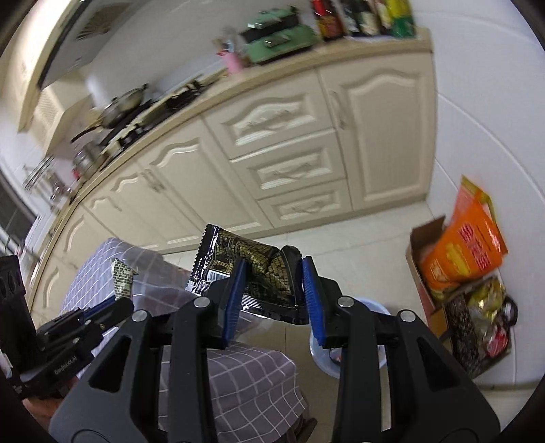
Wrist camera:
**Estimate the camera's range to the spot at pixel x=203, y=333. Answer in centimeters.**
Estimated at 6.5 centimeters.

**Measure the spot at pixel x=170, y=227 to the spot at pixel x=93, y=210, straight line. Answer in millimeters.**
659 millimeters

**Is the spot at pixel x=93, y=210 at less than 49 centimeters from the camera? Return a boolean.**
false

